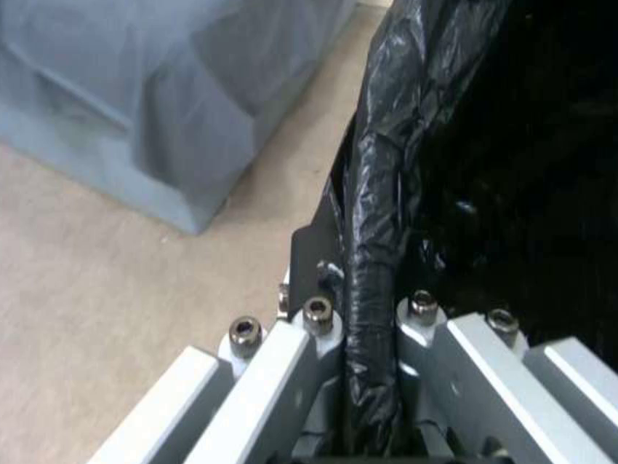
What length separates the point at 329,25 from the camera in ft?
2.685

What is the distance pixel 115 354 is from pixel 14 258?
0.305 m

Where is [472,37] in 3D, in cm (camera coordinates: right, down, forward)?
(5.3, -4.7, 11.5)

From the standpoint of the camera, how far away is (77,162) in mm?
684

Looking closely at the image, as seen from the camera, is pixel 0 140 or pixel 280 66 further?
pixel 0 140

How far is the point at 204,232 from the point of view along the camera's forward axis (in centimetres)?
64.6

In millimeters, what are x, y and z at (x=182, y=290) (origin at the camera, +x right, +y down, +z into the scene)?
(-208, 72, 582)

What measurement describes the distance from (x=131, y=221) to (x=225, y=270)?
0.224m

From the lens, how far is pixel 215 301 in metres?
0.565

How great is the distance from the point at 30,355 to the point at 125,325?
14.8 cm

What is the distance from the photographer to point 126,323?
55.5cm

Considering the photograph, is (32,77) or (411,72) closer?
(411,72)

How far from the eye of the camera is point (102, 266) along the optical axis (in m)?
0.622

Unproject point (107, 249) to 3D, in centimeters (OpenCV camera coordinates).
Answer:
(-36.8, 2.4, 64.2)

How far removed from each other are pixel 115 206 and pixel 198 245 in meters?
0.209

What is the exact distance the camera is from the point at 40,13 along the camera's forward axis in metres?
0.470

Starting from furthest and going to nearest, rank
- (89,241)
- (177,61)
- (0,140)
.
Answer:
(0,140) > (89,241) > (177,61)

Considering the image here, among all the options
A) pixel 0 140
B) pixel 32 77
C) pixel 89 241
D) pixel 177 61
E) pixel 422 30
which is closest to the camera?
pixel 422 30

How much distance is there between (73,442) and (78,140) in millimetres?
387

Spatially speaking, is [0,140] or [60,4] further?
[0,140]

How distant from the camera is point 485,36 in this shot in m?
0.115

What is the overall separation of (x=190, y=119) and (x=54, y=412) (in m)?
0.359

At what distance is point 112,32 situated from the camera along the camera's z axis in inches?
17.34
